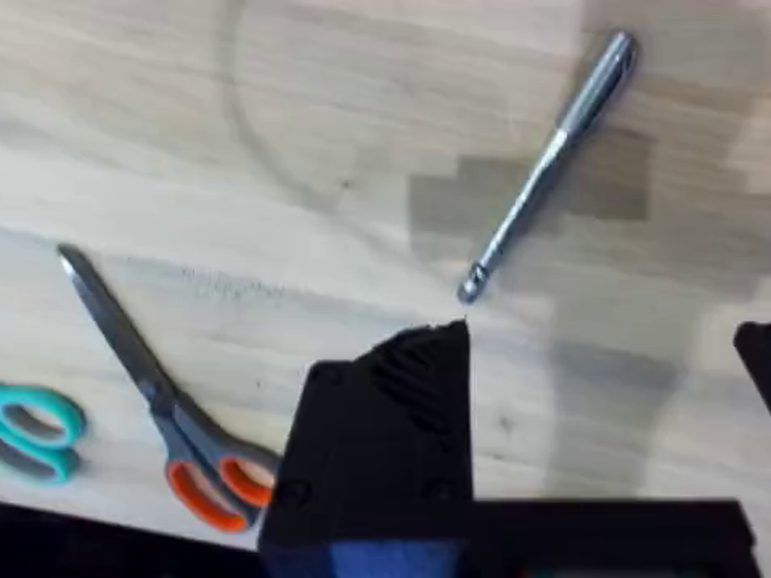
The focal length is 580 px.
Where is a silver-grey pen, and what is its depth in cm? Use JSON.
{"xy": [614, 65], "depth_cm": 23.9}
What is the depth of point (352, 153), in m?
0.276
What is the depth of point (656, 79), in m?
0.248
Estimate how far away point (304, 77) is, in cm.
26.2
